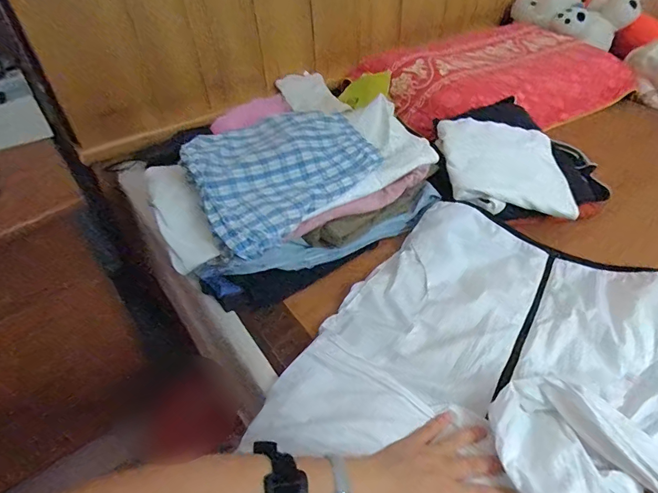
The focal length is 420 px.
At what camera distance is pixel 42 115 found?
70.4 cm

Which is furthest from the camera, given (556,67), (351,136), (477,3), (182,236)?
(477,3)

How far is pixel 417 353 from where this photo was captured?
502 millimetres

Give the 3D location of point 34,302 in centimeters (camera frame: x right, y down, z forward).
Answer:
(-43.7, 8.4, 64.5)

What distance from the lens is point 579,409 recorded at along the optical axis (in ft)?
1.33

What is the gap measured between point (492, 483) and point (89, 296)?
24.54 inches

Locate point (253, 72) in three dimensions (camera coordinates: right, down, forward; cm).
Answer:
(-16.3, -38.2, 92.2)

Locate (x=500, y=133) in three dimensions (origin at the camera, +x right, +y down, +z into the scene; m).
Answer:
(0.293, -0.193, 0.694)

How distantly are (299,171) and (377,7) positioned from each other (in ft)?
2.13

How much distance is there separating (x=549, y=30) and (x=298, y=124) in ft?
2.86

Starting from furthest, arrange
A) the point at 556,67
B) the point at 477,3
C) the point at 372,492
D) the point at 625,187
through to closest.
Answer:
1. the point at 477,3
2. the point at 556,67
3. the point at 625,187
4. the point at 372,492

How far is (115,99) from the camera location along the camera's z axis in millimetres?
773

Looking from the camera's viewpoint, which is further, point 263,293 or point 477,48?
point 477,48

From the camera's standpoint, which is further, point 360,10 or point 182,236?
point 360,10

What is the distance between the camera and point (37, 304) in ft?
2.13

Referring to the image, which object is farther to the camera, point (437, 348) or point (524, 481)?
point (437, 348)

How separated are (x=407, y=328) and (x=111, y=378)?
0.53 meters

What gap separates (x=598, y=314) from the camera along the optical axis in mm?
509

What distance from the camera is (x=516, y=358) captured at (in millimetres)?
488

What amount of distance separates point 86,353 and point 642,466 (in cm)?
77.2

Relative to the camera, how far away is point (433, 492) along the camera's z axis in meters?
0.39

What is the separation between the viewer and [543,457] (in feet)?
1.31

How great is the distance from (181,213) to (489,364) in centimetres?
41.1
